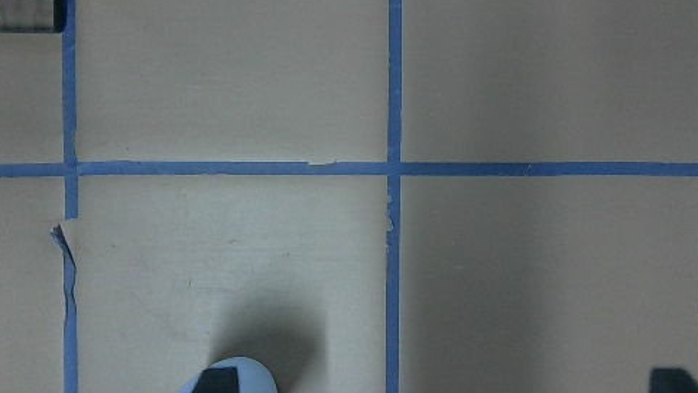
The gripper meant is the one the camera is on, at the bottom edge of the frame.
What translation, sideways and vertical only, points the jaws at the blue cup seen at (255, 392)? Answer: 10.2cm left / 14.1cm down
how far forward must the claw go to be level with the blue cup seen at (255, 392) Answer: 28.0cm
